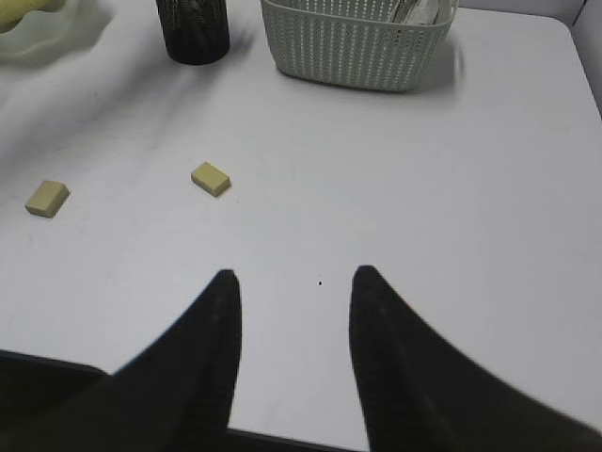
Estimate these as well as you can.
1. What is the Euclidean distance between the spot at column 268, row 266 and the counter at column 452, row 189 (centimeters)? Roughly is fine. Leave out the unit.
18
2. Work out how far the counter at column 452, row 189 is from the camera's viewpoint. [centimeters] Roughly is fine. Leave out the unit.
42
3. Where along the depth axis is the spot at column 344, row 36, counting from the camera (centimeters)? Roughly is fine. Leave out the unit.
45
